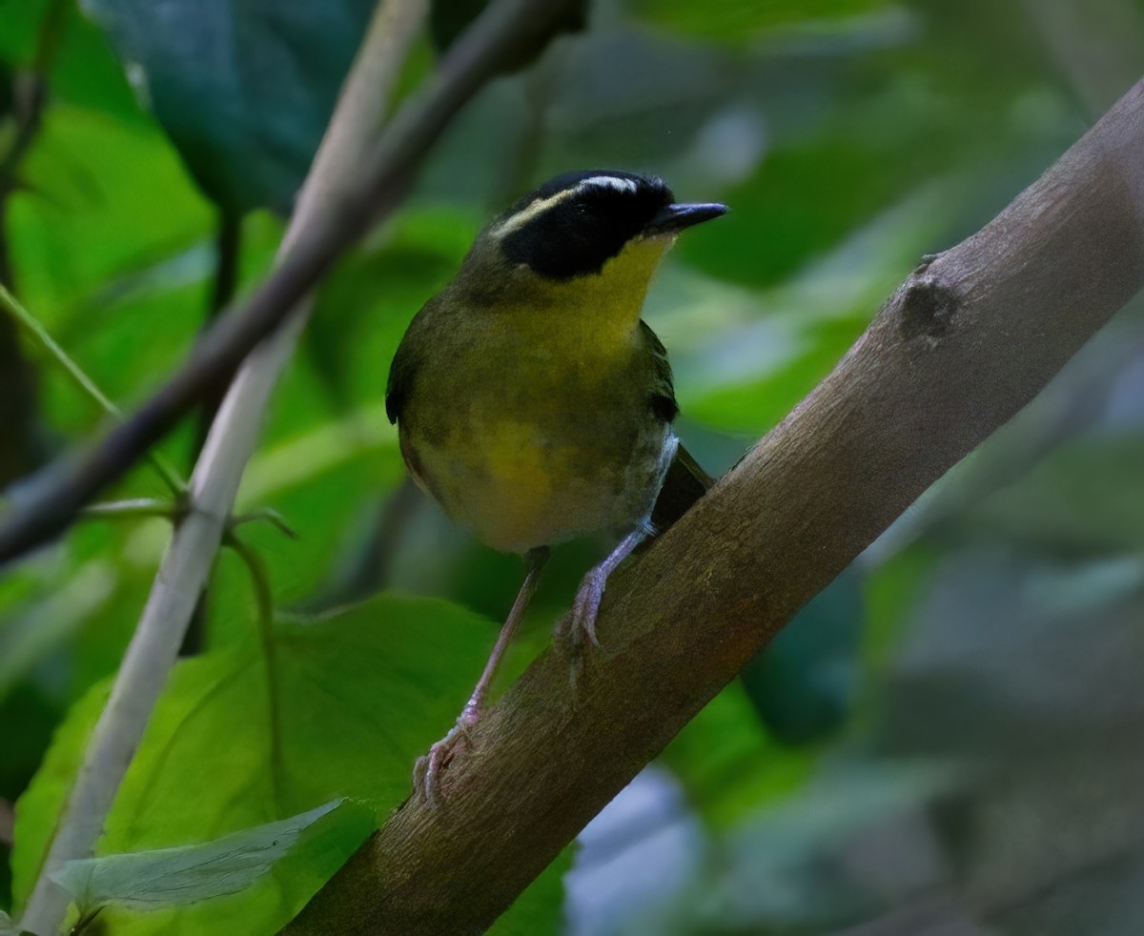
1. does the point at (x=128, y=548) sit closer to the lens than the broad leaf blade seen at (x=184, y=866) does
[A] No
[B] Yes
A
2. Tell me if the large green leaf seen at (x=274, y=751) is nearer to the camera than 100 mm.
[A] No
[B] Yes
A
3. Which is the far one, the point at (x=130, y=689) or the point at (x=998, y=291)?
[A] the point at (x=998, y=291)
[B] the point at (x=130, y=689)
B
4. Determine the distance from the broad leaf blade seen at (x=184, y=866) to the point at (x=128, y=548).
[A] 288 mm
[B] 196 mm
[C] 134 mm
C
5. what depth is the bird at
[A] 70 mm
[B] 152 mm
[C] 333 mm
C
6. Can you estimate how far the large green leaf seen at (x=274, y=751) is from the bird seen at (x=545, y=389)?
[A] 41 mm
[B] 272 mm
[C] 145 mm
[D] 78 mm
D
